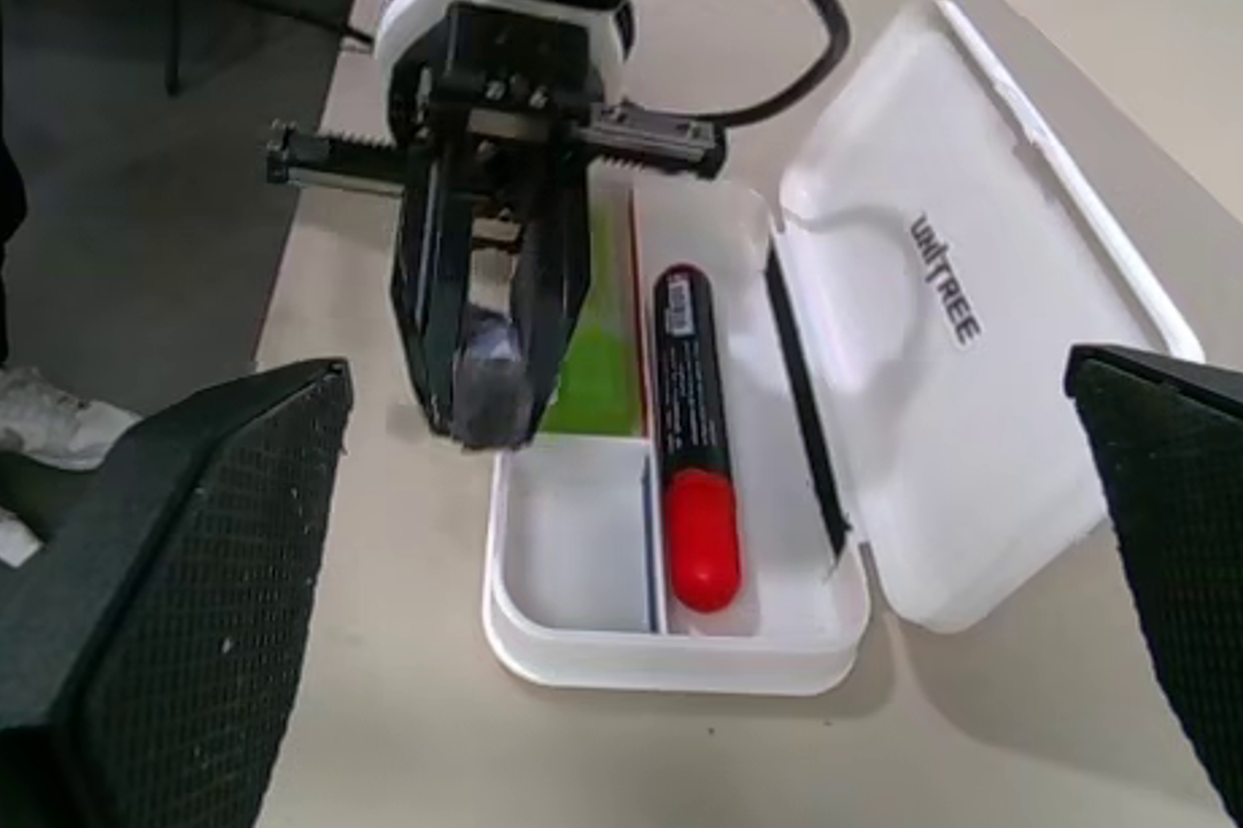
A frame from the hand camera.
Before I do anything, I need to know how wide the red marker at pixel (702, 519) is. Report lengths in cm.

The red marker at pixel (702, 519): about 1.8 cm.

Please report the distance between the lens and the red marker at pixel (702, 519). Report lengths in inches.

It's roughly 10.2 in from the lens.

